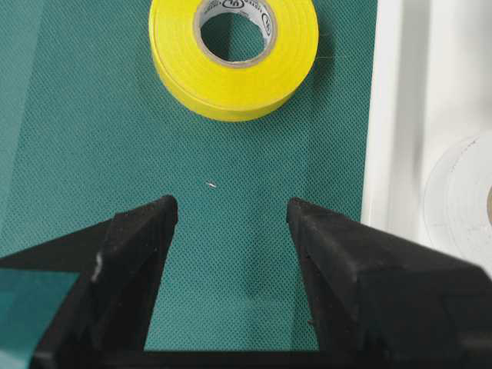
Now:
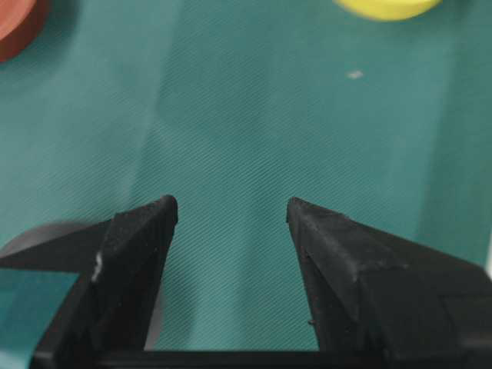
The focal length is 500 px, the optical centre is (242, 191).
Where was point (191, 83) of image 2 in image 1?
[37, 221]
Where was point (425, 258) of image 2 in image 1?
on the gripper
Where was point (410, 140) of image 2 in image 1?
[278, 243]
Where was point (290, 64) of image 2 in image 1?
[142, 184]
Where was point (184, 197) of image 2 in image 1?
hidden
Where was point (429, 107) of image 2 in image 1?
hidden
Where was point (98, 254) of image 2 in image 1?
on the gripper
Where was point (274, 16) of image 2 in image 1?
[119, 136]
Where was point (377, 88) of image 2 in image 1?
[237, 195]
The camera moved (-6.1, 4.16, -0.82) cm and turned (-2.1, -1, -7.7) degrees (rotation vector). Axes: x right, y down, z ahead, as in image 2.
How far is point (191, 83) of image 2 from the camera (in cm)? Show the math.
Match in image 1: (37, 221)
Lens distortion: small
With the camera's turn undone = (37, 221) rotated by (2.1, 1, 7.7) degrees = (46, 176)
Parallax in x = 46 - 191 = -145 px
Pixels from centre = 46 - 242 = -196 px
Depth = (focal length * move right - pixels from centre * move ahead) / parallax = (500 * (-6.1) - (-196) * (-0.82)) / (-145) = (-3050 - 160.72) / (-145) = -3210.72 / (-145) = 22.1 cm
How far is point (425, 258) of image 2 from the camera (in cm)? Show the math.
Match in image 1: it moves with the camera, so can't triangulate
Depth by eye ~ 9.5 cm
